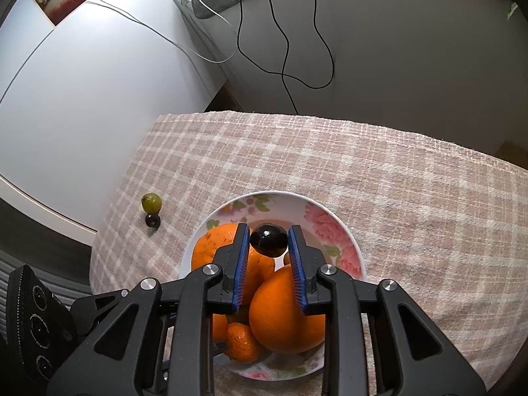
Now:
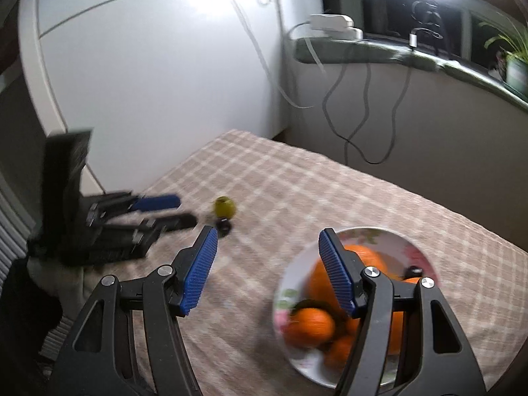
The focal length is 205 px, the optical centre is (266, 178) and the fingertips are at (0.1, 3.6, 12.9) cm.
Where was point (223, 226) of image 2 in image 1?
[151, 221]
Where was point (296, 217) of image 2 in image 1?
[204, 193]
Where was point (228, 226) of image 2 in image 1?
[156, 219]
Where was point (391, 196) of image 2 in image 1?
[307, 133]
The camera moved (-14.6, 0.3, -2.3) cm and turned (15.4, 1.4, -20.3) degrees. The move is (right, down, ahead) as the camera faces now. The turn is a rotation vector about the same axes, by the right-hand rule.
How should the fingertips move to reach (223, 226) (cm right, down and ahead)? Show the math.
In image 1: (151, 221)
Lens distortion: too large to triangulate
Estimated depth ~ 26.6 cm
Right of the camera ~ -5.8 cm
Down from the camera ~ 6.4 cm
Offset = (right, down, depth) - fingertips = (-5.8, 6.4, 26.6) - (0.1, 3.6, 12.9) = (-5.9, 2.8, 13.7) cm
If I closed now, would that point be between the fingertips? no
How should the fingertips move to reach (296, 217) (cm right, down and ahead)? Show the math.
In image 1: (204, 193)
Lens distortion: small
With the camera's turn undone = (204, 193) rotated by (-15.4, -1.4, 20.3) degrees = (184, 225)
Parallax in x = 184 - 296 = -112 px
Pixels from centre = 184 - 266 = -82 px
Depth = (focal length * move right - pixels from centre * move ahead) / parallax = (205 * (-14.6) - (-82) * (-2.3)) / (-112) = (-2993 - 188.6) / (-112) = -3181.6 / (-112) = 28.4 cm
Right of the camera = (x - centre x) * depth / focal length = (296 - 266) * 28.4 / 205 = 4.2 cm
Down from the camera = (y - centre y) * depth / focal length = (217 - 178) * 28.4 / 205 = 5.4 cm
Offset = (right, down, depth) - fingertips = (4.2, 5.4, 28.4) - (0.1, 3.6, 12.9) = (4.1, 1.8, 15.5) cm
If I closed now, would that point be between the fingertips? no
